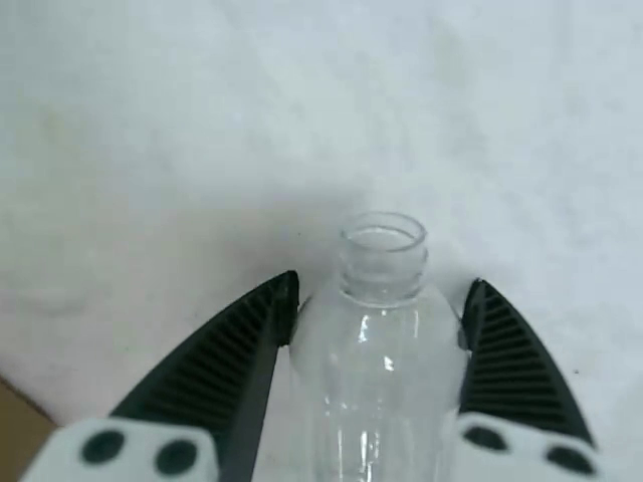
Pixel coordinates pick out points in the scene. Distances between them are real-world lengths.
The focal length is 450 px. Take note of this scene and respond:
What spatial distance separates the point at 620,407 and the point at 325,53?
0.160 m

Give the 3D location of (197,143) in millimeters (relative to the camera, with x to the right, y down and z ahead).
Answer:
(-39, -28, 131)

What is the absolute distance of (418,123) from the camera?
0.126m

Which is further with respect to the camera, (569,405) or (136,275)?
(136,275)

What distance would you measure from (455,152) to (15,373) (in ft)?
0.571

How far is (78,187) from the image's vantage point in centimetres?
13.7

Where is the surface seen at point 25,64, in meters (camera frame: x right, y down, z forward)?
(-0.083, -0.048, 0.122)

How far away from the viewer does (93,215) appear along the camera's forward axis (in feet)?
0.464

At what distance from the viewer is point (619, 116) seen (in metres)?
0.123

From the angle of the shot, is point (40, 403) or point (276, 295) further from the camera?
point (40, 403)

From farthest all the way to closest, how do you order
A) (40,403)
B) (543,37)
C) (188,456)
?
(40,403) > (543,37) > (188,456)

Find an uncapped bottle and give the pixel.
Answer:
(377,382)

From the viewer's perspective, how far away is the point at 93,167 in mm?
135

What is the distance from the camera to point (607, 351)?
15.5cm

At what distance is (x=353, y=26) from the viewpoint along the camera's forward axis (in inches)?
4.54

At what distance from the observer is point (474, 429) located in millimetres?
81

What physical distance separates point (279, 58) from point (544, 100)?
2.81 inches
